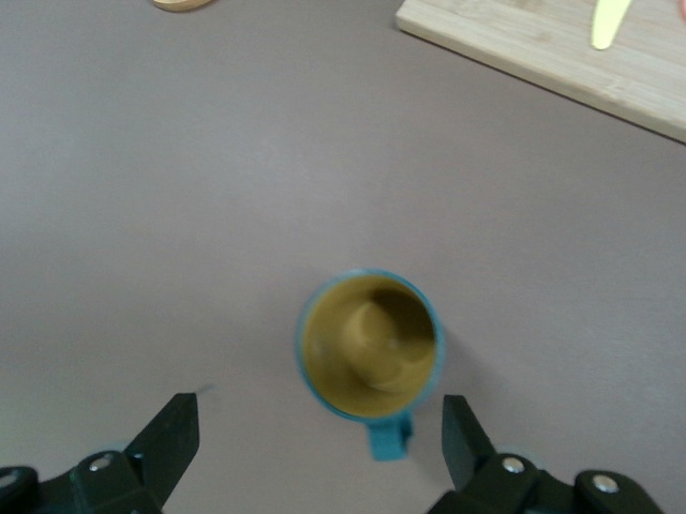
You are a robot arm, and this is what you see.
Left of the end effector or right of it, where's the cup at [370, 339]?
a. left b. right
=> b
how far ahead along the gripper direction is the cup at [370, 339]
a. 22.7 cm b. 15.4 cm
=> b
